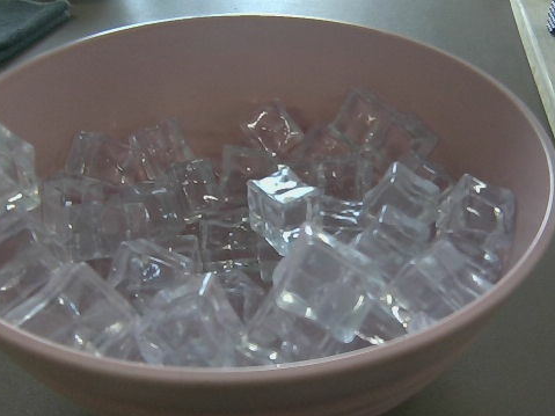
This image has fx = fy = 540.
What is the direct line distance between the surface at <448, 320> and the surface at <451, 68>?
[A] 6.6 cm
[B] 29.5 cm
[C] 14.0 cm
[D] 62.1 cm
C
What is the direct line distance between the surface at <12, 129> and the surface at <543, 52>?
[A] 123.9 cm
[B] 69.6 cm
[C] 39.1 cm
C
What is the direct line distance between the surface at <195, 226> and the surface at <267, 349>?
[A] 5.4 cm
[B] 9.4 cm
B
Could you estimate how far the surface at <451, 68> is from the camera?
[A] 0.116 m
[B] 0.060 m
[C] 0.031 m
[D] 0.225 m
D
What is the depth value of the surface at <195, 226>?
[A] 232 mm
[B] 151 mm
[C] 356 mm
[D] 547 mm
A
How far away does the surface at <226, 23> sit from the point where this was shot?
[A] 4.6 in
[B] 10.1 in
B
